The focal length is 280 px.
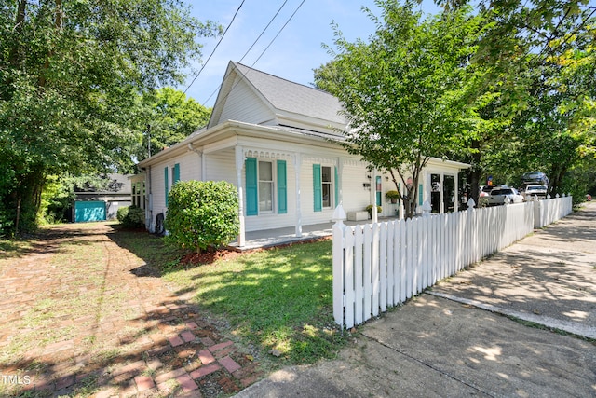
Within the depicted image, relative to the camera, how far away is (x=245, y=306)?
367cm

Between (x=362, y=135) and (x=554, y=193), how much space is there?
19.2 meters

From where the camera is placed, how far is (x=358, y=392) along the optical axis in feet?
6.75

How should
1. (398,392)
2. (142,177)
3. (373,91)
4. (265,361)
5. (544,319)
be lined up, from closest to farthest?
(398,392) → (265,361) → (544,319) → (373,91) → (142,177)

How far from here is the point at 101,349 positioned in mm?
2781

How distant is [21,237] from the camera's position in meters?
10.3

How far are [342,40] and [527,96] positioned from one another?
3895 millimetres

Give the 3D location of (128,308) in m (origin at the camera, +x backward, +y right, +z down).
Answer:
(-3.84, -2.34, 1.51)

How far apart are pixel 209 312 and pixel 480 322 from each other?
3.22 metres

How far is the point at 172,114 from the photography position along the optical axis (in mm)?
27078

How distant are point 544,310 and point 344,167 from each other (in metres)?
9.13

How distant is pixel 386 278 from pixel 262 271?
2.52 m

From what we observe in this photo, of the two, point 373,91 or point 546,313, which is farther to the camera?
point 373,91

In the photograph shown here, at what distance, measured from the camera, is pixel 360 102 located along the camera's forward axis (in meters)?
6.27

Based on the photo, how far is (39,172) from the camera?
38.1ft

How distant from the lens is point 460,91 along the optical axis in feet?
17.1

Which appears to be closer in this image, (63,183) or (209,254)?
(209,254)

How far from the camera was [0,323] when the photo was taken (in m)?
3.42

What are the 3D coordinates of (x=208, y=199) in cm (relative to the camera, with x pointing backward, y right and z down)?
(-588, -190, 2)

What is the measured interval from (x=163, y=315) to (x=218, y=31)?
488 inches

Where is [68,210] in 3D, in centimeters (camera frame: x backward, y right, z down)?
(-2162, -1789, 87)

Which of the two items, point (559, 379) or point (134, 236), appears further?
point (134, 236)

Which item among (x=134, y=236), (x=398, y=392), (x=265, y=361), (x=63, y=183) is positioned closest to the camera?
(x=398, y=392)
